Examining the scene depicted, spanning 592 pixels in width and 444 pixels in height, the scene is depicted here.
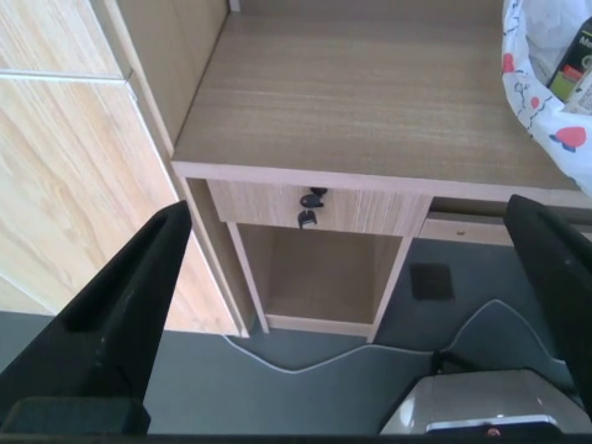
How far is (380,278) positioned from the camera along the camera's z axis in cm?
88.1

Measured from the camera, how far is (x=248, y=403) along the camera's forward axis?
1014 millimetres

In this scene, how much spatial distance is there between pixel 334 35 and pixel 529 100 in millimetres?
324

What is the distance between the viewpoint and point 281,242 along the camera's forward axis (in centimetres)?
111.8

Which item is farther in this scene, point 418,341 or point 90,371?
point 418,341

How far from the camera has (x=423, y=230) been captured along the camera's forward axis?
1.908 feet

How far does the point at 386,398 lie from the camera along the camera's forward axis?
3.294 ft

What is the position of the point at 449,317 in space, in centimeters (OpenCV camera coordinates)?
(42.6, 26.6, 111.3)

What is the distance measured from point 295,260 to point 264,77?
0.600 meters

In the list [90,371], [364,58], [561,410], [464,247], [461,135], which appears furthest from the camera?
[464,247]

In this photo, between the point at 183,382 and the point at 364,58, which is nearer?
the point at 364,58

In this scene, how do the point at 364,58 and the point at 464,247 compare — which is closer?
the point at 364,58

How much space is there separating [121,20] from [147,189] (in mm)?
226

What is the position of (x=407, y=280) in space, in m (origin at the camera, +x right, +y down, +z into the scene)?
(0.326, 0.173, 1.180)

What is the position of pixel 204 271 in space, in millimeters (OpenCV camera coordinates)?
(-164, 91, 740)

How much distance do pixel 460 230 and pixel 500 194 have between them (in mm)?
111

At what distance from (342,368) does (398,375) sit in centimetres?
14.6

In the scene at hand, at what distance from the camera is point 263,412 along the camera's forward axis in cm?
100.0

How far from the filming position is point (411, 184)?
473 millimetres

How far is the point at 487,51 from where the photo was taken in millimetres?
603

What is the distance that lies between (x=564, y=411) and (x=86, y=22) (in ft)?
3.267

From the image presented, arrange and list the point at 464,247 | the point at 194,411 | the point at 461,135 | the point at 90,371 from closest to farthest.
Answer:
the point at 90,371
the point at 461,135
the point at 194,411
the point at 464,247

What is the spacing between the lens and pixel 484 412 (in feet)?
2.609
